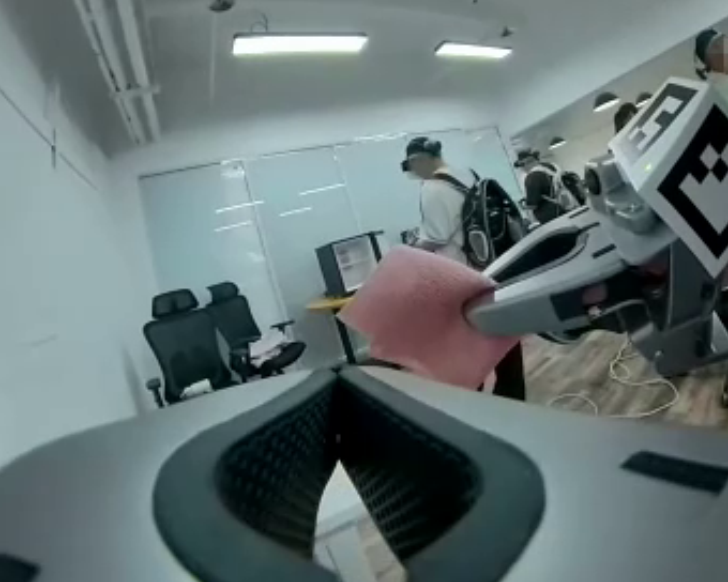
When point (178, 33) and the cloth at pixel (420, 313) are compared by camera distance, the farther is point (178, 33).
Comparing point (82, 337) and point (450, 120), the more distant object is point (450, 120).
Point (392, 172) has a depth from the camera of 380 cm.
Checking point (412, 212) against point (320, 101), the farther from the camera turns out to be point (412, 212).
